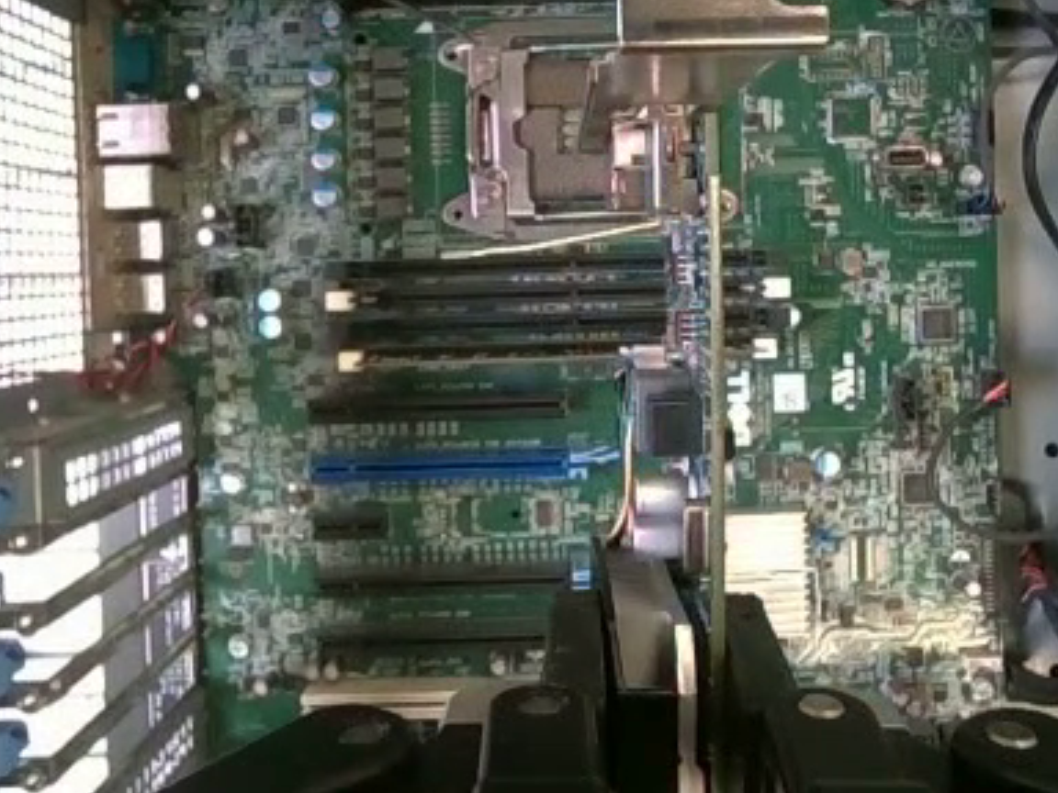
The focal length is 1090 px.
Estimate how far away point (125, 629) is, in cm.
32.5
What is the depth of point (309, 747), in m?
0.105
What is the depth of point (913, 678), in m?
0.386
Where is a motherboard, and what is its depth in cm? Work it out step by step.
Position in the image: (442, 279)
Opposite edges: (178, 315), (993, 284)
Span in pixels = √((993 - 178)² + (315 - 284)²) = 816 px
Actual span ≈ 28.4 cm
Distance from the camera = focal length · actual span / span in pixels = 1090 · 28.4 / 816 = 37.9 cm
